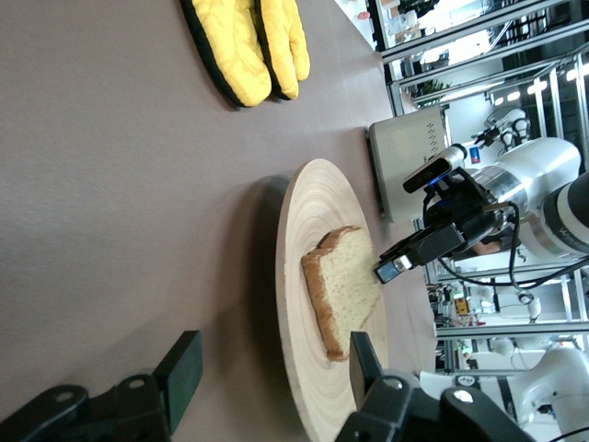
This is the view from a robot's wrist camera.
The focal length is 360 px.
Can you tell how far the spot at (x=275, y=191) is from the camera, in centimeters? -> Its depth is about 35.5 cm.
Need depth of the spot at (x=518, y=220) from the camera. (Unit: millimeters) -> Somewhere near 427 mm.
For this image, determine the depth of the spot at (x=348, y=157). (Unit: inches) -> Roughly 25.7 in.
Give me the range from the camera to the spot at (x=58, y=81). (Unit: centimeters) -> 16.6 cm or so.
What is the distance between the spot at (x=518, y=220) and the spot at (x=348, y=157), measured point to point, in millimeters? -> ~308 mm
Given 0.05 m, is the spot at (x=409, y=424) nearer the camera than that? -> No.
